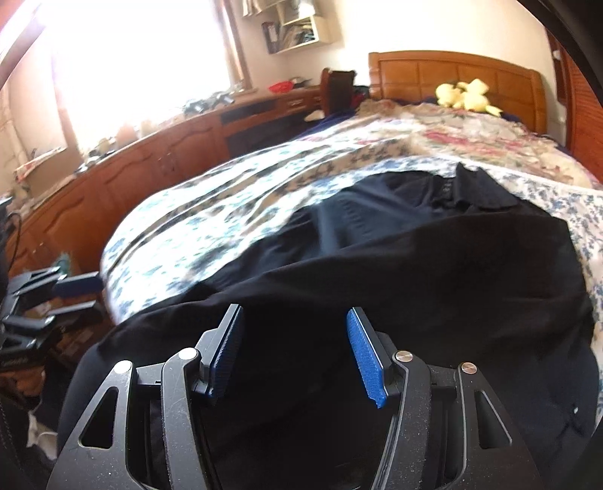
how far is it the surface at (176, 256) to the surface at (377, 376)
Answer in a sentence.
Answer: Taking depth into account, the surface at (176, 256) and the surface at (377, 376) are 0.354 m apart.
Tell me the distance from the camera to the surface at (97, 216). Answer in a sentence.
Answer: The distance between the lens and the surface at (97, 216) is 0.765 m.
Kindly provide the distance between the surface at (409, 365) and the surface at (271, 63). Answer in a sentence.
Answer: The estimated distance from the surface at (271, 63) to the surface at (409, 365) is 2.413 m.
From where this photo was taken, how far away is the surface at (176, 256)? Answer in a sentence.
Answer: In camera coordinates, the surface at (176, 256) has a depth of 0.341 m.
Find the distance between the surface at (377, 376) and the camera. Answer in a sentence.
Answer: The surface at (377, 376) lies at roughly 0.064 m from the camera.
